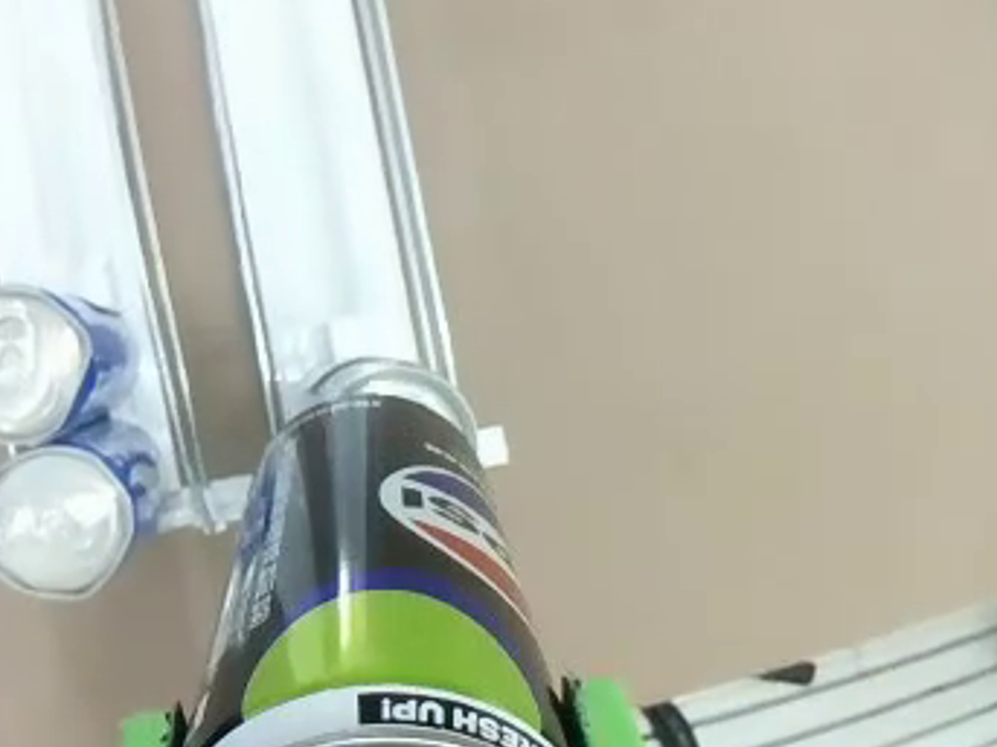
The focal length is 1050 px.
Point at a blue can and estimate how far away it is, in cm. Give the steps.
Pixel: (65, 507)
Edge pixels: (23, 455), (124, 556)
Apparent size = √((124 − 23)² + (556 − 455)²) = 143 px
True size ≈ 4.7 cm
Distance from the camera = focal length × true size / apparent size = 1050 × 4.7 / 143 = 34.5 cm
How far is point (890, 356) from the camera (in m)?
0.50
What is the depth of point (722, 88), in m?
0.48
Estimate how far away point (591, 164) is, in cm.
48.0
